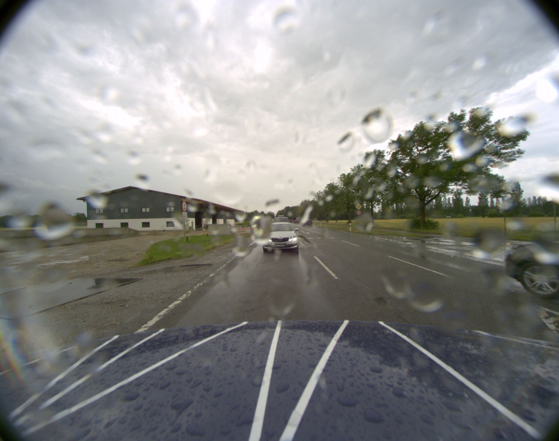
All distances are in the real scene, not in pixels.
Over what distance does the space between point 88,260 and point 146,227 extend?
129 ft

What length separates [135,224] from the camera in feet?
152

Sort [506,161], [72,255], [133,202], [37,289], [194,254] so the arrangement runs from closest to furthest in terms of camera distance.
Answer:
[37,289] < [194,254] < [72,255] < [506,161] < [133,202]

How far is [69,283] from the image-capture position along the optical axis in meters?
6.85

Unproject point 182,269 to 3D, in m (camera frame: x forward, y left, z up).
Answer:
(7.40, 3.70, -1.77)

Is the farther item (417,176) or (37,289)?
(417,176)

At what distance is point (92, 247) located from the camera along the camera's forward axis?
18.3m

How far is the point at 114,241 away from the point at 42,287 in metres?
20.7

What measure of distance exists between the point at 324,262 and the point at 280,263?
1670 mm

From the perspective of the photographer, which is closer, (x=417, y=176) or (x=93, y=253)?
(x=93, y=253)

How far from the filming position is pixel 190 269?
741 centimetres

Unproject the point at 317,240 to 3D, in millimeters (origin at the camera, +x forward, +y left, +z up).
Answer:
(14928, -2795, -1328)

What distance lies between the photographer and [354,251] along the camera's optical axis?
948 cm

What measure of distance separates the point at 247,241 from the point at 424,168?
755 inches

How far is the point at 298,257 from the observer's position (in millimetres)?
8623

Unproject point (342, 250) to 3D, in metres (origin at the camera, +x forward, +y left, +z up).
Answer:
(9.75, -3.09, -1.41)

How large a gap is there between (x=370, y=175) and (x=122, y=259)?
2606 centimetres

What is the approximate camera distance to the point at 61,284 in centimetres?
677

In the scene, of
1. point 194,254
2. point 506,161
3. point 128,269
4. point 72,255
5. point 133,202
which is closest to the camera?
point 128,269

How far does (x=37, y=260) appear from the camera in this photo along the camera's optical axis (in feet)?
41.5

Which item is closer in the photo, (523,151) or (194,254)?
(194,254)

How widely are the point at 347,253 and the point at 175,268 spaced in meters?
7.29

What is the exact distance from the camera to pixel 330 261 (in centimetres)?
763
